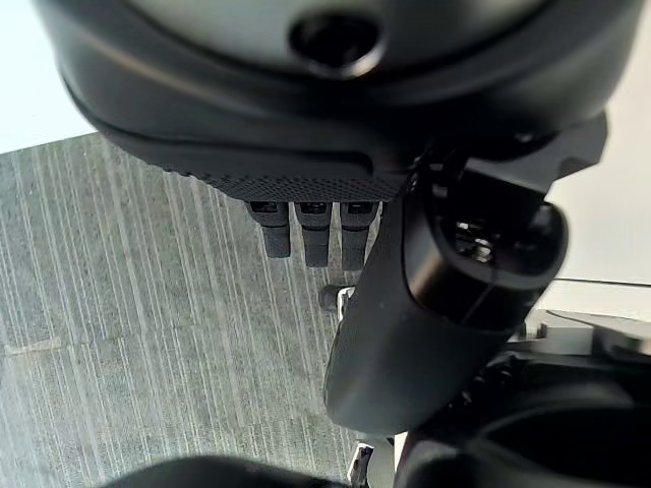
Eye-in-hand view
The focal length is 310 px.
Q: What's the camera depth reading for the spot at (260, 40)? Round it. Spell it out.
A: Four centimetres
Q: Give me the depth of the spot at (278, 342). Round it. Spell it out.
A: Sixty-one centimetres
Q: From the camera's viewpoint, is the spot at (135, 154) closer in than the spot at (184, 265)?
A: Yes
